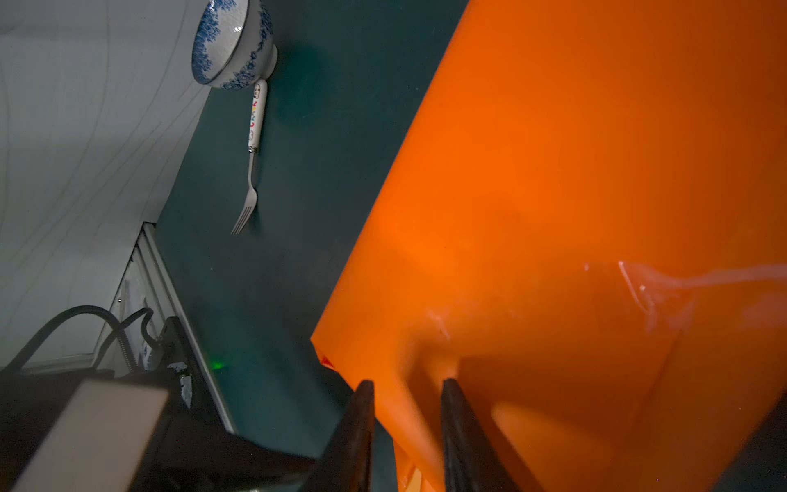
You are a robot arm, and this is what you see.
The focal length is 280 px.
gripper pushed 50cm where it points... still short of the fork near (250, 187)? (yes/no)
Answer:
no
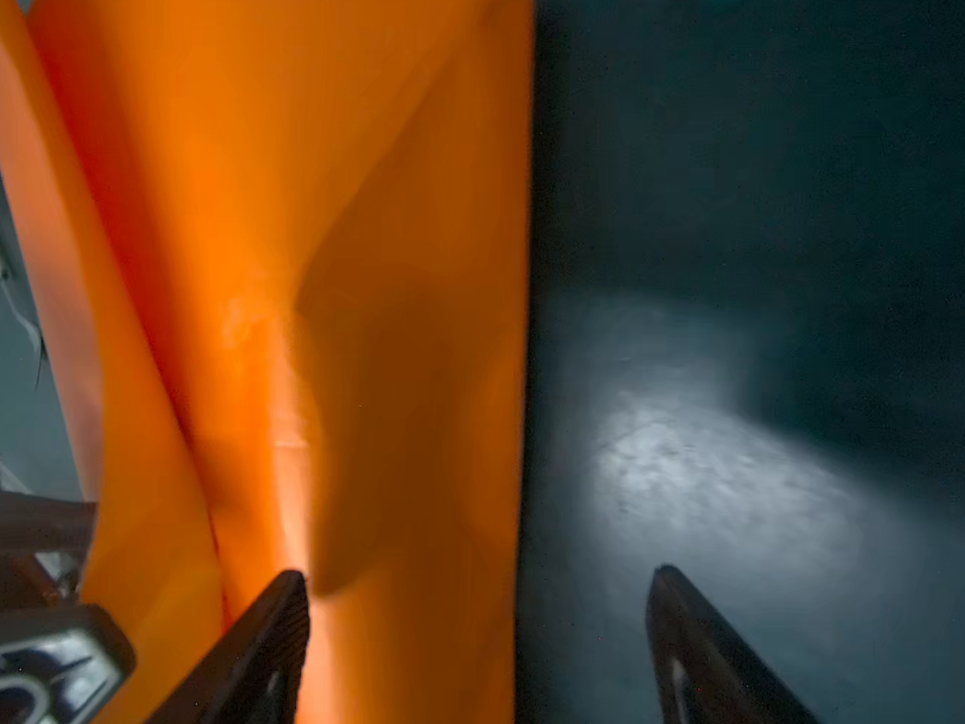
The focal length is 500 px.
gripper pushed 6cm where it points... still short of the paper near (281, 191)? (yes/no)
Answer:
no
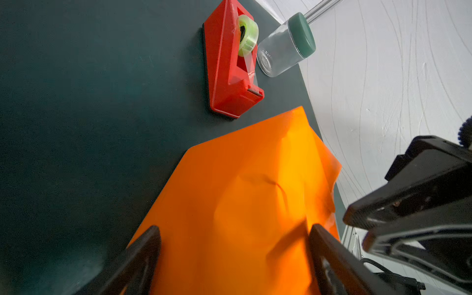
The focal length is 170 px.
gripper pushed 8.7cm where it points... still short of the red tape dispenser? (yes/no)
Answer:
yes
